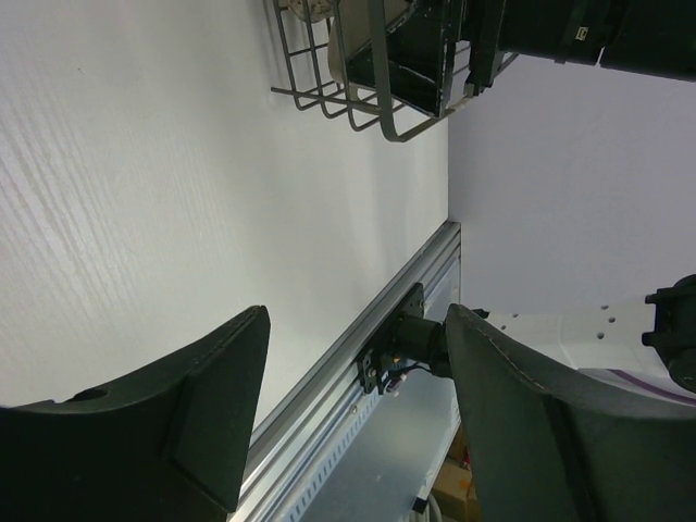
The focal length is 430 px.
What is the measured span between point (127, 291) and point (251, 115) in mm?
157

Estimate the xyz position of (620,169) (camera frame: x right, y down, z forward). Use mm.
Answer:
(414, -144, 653)

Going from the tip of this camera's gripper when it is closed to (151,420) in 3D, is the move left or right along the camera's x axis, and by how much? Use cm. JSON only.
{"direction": "left", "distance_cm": 3.3}

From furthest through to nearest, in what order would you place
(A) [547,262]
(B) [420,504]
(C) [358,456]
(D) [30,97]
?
1. (B) [420,504]
2. (A) [547,262]
3. (C) [358,456]
4. (D) [30,97]

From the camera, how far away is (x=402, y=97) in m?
0.274

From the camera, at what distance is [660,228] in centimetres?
66.3

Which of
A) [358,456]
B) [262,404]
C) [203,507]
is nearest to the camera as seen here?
[203,507]

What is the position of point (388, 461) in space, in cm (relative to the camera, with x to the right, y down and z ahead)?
(6.0, 34.3, 72.5)

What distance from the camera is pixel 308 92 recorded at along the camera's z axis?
35.1cm

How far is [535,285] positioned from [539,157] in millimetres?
250

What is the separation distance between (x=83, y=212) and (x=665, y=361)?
0.454 metres

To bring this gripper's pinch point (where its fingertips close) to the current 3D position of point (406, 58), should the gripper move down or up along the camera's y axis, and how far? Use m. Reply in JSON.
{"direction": "up", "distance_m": 0.142}

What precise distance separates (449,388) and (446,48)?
895 millimetres

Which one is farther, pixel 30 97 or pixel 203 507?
pixel 30 97

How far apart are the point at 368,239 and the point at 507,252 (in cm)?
40.3

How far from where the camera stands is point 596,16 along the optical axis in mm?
215

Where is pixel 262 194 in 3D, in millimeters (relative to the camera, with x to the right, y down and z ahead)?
(-75, -55, 348)

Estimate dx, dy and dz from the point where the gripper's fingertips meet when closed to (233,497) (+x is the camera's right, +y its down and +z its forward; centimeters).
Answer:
(-3.2, 4.2, -4.0)

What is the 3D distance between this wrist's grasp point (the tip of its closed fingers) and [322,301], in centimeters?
31.3

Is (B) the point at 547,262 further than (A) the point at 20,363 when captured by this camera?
Yes

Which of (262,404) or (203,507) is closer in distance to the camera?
(203,507)

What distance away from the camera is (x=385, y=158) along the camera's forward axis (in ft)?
1.723

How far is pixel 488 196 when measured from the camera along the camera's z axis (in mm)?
782

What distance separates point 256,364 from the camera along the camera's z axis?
0.133m

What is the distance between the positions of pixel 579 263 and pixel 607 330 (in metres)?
0.386

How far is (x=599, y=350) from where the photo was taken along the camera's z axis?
1.343 ft

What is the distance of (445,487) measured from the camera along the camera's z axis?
3.539m
